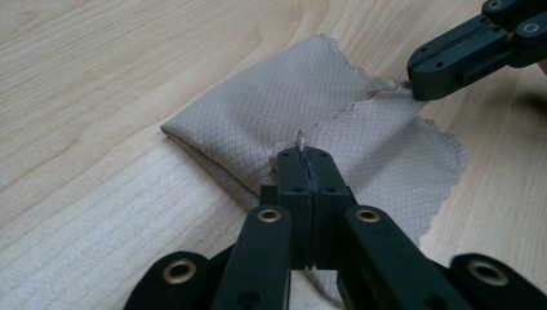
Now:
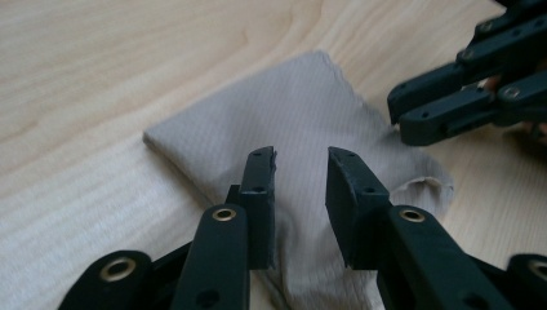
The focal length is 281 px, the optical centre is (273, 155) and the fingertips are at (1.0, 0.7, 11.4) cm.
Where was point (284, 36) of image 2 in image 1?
[296, 31]
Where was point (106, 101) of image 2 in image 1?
[137, 112]
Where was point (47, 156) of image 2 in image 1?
[92, 170]
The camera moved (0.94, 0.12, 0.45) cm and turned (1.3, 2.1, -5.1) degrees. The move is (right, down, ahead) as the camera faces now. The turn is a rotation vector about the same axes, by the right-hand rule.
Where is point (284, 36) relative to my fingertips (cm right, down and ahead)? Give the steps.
In image 1: (296, 31)
Lens distortion: small
With the camera's turn undone = (296, 31) rotated by (-1.3, -2.1, 5.1) degrees = (296, 41)
Parallax in x = 296 − 284 = 12 px
Pixels from centre = 296 − 273 = 23 px
Depth = (focal length × move right − pixels from centre × move ahead) ÷ parallax = (281 × 0.94 − 23 × 0.45) ÷ 12 = (264.14 − 10.35) ÷ 12 = 253.79 ÷ 12 = 21.1 cm
Right of the camera = (x − centre x) × depth ÷ focal length = (284 − 273) × 21.1 ÷ 281 = 0.8 cm
Down from the camera = (y − centre y) × depth ÷ focal length = (36 − 155) × 21.1 ÷ 281 = -8.9 cm
Offset = (right, down, depth) − fingertips = (0.8, -8.9, 21.1) − (1.0, 0.7, 11.4) = (-0.2, -9.6, 9.7) cm
Between the fingers? no
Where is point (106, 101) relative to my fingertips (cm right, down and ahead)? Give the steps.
In image 1: (137, 112)
Lens distortion: small
With the camera's turn undone = (137, 112) rotated by (-1.3, -2.1, 5.1) degrees = (129, 105)
Parallax in x = 129 − 106 = 23 px
Pixels from centre = 129 − 273 = -144 px
Depth = (focal length × move right − pixels from centre × move ahead) ÷ parallax = (281 × 0.94 − (-144) × 0.45) ÷ 23 = (264.14 − (-64.8)) ÷ 23 = 328.94 ÷ 23 = 14.3 cm
Right of the camera = (x − centre x) × depth ÷ focal length = (106 − 273) × 14.3 ÷ 281 = -8.5 cm
Down from the camera = (y − centre y) × depth ÷ focal length = (101 − 155) × 14.3 ÷ 281 = -2.7 cm
Offset = (right, down, depth) − fingertips = (-8.5, -2.7, 14.3) − (1.0, 0.7, 11.4) = (-9.5, -3.4, 2.9) cm
Between the fingers? no
